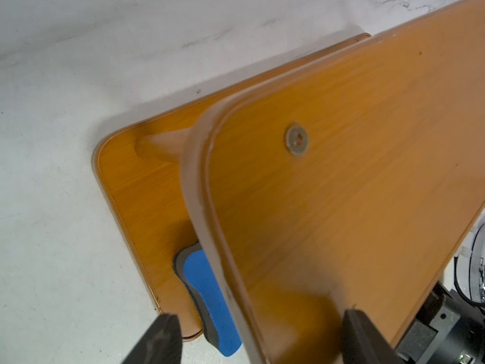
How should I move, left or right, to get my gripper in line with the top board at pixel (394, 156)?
right
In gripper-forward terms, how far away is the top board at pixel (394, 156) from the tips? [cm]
3.8
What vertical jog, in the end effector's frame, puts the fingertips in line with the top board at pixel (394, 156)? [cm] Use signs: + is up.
3.3
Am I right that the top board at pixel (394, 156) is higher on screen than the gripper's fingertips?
yes
